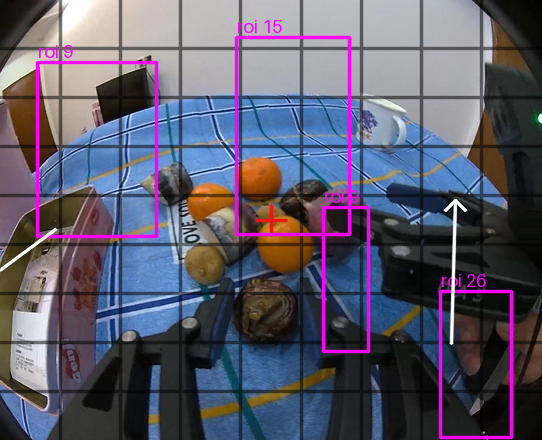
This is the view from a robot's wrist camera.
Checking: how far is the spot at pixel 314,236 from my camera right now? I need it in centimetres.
14.6
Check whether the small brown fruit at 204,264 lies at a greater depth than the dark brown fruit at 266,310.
yes
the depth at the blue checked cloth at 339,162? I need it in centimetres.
27.1
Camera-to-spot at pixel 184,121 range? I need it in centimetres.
30.0
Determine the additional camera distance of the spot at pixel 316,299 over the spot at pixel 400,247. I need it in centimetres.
3.0
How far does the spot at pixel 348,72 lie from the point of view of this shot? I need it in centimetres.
87.9
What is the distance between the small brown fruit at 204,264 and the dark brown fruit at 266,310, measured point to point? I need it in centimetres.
5.1
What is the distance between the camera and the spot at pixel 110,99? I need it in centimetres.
121.2
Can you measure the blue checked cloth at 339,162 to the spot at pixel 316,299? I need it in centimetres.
23.3
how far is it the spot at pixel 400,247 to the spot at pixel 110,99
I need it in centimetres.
225.6
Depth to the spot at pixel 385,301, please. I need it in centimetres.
13.0
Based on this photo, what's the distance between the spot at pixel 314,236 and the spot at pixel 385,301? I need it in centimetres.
7.5
